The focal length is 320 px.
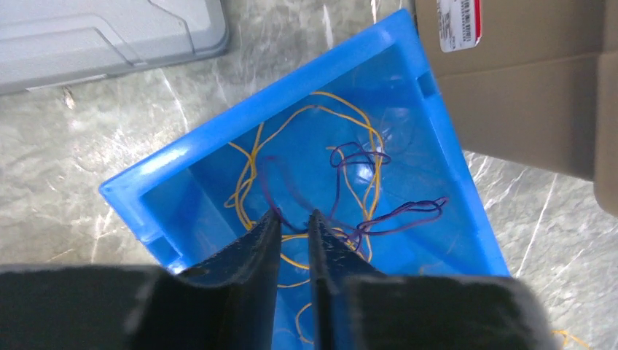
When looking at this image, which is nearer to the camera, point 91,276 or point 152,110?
point 91,276

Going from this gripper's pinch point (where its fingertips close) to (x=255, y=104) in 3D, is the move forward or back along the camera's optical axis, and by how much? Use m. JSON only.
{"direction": "back", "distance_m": 0.018}

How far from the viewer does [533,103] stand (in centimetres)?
16.4

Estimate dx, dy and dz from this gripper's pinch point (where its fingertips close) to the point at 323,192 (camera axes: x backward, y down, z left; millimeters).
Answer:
(-114, -5, -19)

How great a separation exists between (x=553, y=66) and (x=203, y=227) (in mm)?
201

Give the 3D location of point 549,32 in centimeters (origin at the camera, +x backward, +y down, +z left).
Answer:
(-14.6, -6.8, -11.4)

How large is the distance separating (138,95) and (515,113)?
0.24 metres

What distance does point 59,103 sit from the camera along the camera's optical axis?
207 mm

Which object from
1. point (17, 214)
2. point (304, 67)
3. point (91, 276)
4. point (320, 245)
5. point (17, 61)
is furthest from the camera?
point (17, 214)

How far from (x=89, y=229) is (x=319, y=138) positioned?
18.4 centimetres

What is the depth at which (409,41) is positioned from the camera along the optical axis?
14.3cm

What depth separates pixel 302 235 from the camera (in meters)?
0.26

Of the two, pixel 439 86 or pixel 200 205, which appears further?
pixel 439 86

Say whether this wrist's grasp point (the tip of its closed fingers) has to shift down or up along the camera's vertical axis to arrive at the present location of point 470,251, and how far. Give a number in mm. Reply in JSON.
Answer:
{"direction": "down", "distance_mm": 29}

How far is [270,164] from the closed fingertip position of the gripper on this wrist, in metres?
0.10

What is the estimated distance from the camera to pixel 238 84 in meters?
0.23

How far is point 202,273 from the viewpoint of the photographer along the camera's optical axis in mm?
73

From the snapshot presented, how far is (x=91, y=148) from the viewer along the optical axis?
21.7cm

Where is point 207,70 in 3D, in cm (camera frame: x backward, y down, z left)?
(-22.6, -7.7, 7.3)

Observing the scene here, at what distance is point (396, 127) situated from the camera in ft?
0.62

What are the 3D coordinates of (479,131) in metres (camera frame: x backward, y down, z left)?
(-0.210, -0.031, -0.116)

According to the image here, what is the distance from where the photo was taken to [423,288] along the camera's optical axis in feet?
0.11

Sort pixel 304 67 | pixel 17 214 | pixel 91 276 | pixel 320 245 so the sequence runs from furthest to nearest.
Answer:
1. pixel 17 214
2. pixel 304 67
3. pixel 320 245
4. pixel 91 276

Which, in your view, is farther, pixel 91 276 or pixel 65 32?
pixel 65 32

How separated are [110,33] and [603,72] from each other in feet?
0.74

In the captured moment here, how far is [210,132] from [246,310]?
0.279 ft

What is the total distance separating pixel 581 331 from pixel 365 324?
53.8 centimetres
